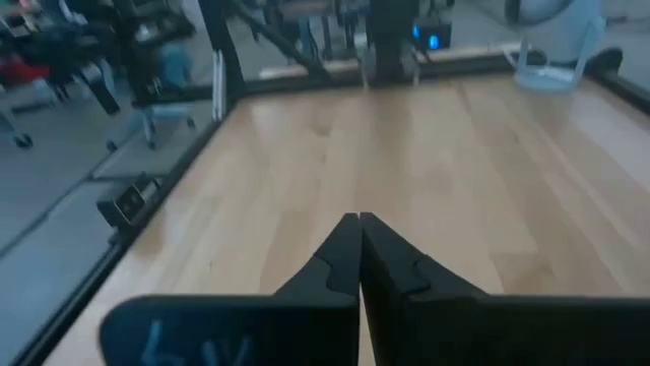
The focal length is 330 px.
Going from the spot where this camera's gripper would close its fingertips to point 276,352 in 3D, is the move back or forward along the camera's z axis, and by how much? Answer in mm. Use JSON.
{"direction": "back", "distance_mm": 75}

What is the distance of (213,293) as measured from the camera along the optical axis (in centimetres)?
33.1

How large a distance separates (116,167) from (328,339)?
277.3 centimetres

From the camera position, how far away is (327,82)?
74.8cm

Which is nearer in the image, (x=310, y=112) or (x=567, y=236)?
(x=567, y=236)

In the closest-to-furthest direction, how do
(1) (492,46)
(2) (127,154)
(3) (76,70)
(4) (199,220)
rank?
1. (4) (199,220)
2. (3) (76,70)
3. (1) (492,46)
4. (2) (127,154)

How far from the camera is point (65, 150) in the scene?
2.703 metres

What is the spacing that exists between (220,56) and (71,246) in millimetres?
1610

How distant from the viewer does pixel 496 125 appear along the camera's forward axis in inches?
20.37

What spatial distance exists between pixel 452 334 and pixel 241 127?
64.0cm

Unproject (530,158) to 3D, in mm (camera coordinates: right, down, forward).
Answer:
(280, -29, 438)

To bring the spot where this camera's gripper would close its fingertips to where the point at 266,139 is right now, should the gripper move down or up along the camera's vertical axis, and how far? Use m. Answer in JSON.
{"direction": "up", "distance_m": 0.090}

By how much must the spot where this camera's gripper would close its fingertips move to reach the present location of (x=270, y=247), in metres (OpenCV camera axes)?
(-0.070, 0.058, 0.262)

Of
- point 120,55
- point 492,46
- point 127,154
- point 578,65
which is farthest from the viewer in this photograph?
point 127,154

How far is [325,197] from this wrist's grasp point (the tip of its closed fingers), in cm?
32.2

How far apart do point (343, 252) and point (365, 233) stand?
0.050 ft

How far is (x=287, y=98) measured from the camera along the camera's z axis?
2.417ft

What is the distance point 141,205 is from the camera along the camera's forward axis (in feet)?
1.458

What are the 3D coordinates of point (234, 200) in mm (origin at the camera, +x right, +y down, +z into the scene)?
(-123, 29, 453)

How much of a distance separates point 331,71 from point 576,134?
1.595 feet

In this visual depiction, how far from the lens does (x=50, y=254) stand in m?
1.682

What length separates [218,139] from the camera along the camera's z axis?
0.617 meters

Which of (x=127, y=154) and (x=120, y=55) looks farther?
(x=127, y=154)

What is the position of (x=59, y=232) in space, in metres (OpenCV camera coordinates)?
(-1.490, 0.298, 1.830)

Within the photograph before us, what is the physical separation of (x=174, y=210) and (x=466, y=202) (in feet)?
1.262

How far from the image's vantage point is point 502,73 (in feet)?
2.229

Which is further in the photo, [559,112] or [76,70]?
[76,70]
